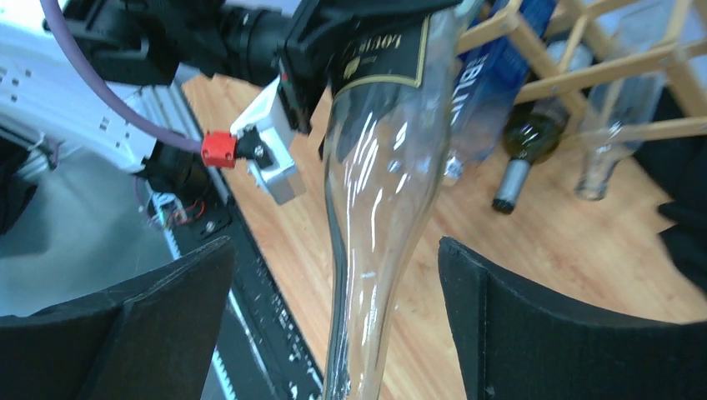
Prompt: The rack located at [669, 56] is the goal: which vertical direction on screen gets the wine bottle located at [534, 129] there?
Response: up

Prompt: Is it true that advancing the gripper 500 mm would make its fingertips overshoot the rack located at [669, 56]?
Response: yes

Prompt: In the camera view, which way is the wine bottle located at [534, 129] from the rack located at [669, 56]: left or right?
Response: left

